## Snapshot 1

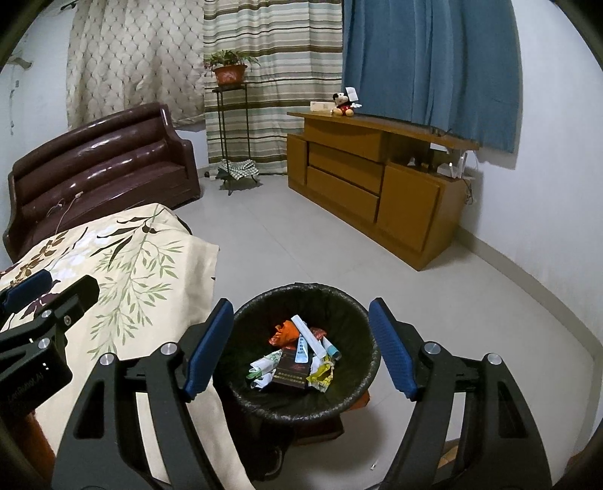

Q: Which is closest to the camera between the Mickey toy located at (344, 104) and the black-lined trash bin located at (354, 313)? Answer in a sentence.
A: The black-lined trash bin is in front.
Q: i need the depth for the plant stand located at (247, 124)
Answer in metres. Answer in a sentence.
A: It's roughly 1.91 metres from the lens.
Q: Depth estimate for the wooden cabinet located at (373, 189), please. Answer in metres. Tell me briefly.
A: Roughly 1.22 metres from the viewpoint.
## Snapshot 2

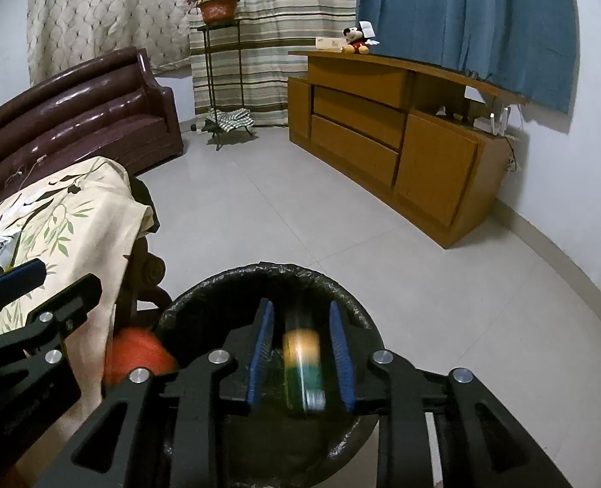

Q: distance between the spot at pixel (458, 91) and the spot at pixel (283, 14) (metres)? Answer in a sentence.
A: My estimate is 1.42 metres.
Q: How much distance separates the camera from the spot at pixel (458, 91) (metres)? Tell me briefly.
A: 0.92 metres.
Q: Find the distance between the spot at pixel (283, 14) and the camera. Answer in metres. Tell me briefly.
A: Around 1.42 metres.
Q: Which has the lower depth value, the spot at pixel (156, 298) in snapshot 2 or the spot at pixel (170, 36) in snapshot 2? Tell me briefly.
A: The spot at pixel (156, 298) in snapshot 2, I think.
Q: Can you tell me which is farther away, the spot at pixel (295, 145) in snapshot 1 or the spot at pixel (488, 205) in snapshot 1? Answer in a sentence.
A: That's the spot at pixel (295, 145) in snapshot 1.
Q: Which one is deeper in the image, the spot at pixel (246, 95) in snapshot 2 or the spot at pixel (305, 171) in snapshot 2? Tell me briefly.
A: Looks like the spot at pixel (246, 95) in snapshot 2.
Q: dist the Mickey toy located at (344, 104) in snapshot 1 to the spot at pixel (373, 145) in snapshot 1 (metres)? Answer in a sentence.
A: It's about 0.53 metres.
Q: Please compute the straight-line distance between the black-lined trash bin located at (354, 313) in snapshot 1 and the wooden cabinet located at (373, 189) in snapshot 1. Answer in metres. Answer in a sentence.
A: The distance is about 1.00 metres.
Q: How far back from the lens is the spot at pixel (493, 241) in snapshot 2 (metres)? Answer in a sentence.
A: It's about 1.04 metres away.
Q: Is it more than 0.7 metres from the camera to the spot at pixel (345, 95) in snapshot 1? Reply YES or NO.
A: YES
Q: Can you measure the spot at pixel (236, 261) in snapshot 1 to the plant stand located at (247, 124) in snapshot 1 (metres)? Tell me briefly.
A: About 1.38 metres apart.
